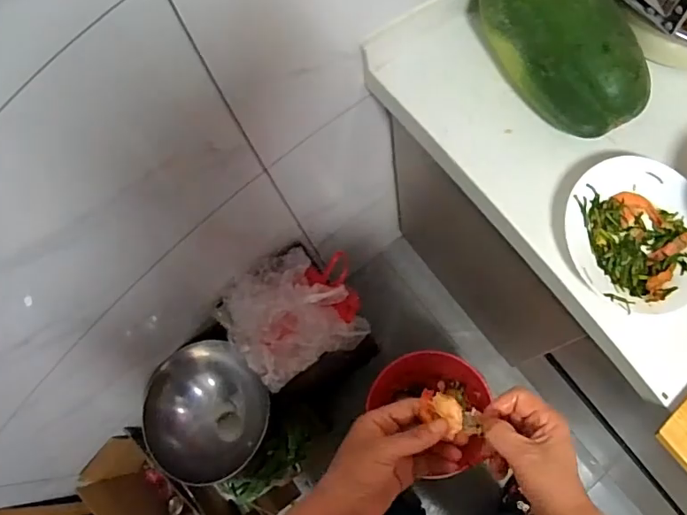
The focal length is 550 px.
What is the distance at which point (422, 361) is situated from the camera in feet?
4.048

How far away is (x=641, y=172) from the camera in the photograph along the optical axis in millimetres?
606

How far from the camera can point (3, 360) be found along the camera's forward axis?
623mm

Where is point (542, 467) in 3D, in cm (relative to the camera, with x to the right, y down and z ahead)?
(15.6, 16.9, 39.3)

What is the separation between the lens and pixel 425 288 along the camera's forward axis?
150.2cm

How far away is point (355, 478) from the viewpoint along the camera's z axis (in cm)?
42.4

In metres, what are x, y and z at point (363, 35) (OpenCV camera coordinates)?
(0.013, -0.290, 0.672)

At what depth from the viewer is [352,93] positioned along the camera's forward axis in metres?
0.754

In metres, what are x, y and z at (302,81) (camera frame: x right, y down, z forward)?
(-0.060, -0.224, 0.674)

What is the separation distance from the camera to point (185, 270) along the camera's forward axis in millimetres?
983

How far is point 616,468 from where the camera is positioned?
4.078 feet

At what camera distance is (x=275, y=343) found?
925mm
